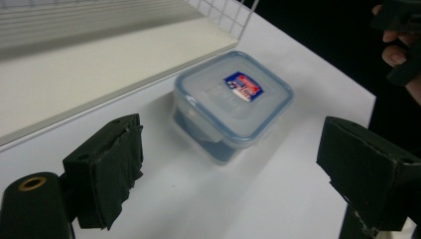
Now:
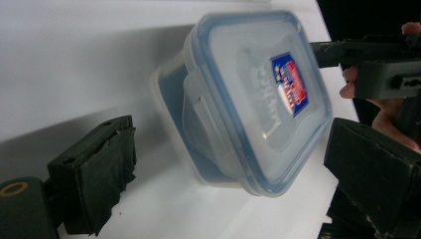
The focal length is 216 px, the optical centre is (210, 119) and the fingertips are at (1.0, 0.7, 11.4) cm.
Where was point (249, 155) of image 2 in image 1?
[221, 126]
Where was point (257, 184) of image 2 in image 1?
[234, 139]
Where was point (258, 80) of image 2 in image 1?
[217, 91]
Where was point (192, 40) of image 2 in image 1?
[174, 89]
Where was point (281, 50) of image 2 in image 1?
[231, 72]
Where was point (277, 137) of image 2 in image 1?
[240, 114]
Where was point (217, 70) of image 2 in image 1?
[191, 95]
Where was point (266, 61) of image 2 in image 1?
[221, 81]
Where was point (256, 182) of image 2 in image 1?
[232, 138]
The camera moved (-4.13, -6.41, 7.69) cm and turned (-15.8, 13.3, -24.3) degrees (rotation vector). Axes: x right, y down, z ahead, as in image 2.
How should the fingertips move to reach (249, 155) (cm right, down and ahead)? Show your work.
Same point in image 1: (221, 126)
Lens distortion: small
Corrected for the turn = (221, 126) rotated by (15.8, -13.3, 24.3) degrees = (180, 60)
Shift in y = 60 - 155 = -95 px
Pixels from centre = 60 - 119 = -59 px
Depth = (focal length × move down - pixels from centre × move ahead) / shift = (216 × (-6.41) - (-59) × 7.69) / (-95) = (-1384.56 - (-453.71)) / (-95) = -930.85 / (-95) = 9.8 cm
Right of the camera = (x - centre x) × depth / focal length = (249 - 210) × 9.8 / 216 = 1.8 cm
Down from the camera = (y - centre y) × depth / focal length = (155 - 119) × 9.8 / 216 = 1.6 cm
Offset = (right, down, depth) - fingertips = (1.8, 1.6, 9.8) - (1.0, 0.7, 11.4) = (0.8, 0.9, -1.6) cm
Between the fingers? yes
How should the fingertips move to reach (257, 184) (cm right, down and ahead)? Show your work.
Same point in image 1: (234, 139)
Lens distortion: small
Corrected for the turn = (234, 139) rotated by (15.8, -13.3, 24.3) degrees = (187, 78)
Shift in y = 78 - 184 = -106 px
Pixels from centre = 78 - 119 = -41 px
Depth = (focal length × move down - pixels from centre × move ahead) / shift = (216 × (-6.41) - (-41) × 7.69) / (-106) = (-1384.56 - (-315.29)) / (-106) = -1069.27 / (-106) = 10.1 cm
Right of the camera = (x - centre x) × depth / focal length = (257 - 210) × 10.1 / 216 = 2.2 cm
Down from the camera = (y - centre y) × depth / focal length = (184 - 119) × 10.1 / 216 = 3.0 cm
Offset = (right, down, depth) - fingertips = (2.2, 3.0, 10.1) - (1.0, 0.7, 11.4) = (1.2, 2.3, -1.3) cm
Between the fingers? maybe
